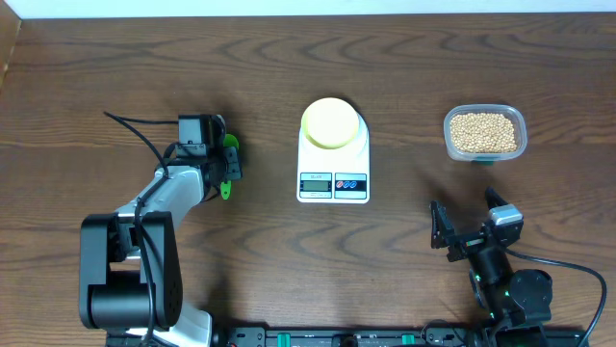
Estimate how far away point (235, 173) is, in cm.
85.5
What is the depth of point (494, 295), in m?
0.66
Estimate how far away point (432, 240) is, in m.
0.74
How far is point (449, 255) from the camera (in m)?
0.72
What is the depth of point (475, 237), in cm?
68.4
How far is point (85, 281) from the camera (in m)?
0.46
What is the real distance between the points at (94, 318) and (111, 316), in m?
0.02
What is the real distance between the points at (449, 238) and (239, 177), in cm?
40.3
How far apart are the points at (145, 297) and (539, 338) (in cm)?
53.8
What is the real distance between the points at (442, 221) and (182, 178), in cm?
40.7
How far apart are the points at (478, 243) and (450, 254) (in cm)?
5.5
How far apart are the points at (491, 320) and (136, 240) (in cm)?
55.6
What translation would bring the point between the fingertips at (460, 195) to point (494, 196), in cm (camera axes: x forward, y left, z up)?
-1.4, -5.2, -0.1
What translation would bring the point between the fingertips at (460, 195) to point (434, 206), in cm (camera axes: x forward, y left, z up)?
-1.4, 4.9, -1.9
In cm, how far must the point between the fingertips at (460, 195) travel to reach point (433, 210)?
5.6
